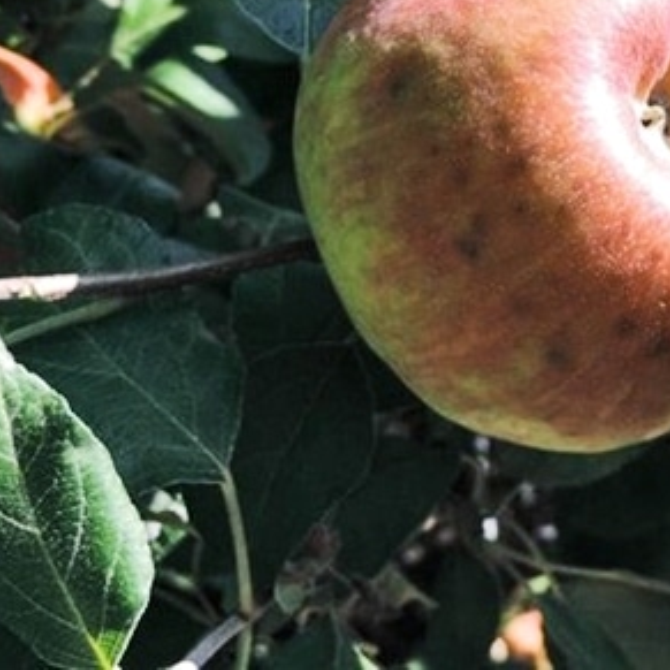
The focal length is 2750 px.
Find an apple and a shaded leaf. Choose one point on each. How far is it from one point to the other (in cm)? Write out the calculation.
Apple: at (579, 155), depth ≈ 36.8 cm
Shaded leaf: at (295, 408), depth ≈ 42.3 cm
Offset across the image ≈ 6.0 cm
Depth offset = 42.3 − 36.8 = 5.5 cm
Total distance = √(offset across the image² + depth offset²) = √(6.0² + 5.5²) = 8.1 cm
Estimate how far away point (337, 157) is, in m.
0.382
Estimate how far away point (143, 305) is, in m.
0.405
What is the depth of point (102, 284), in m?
0.389
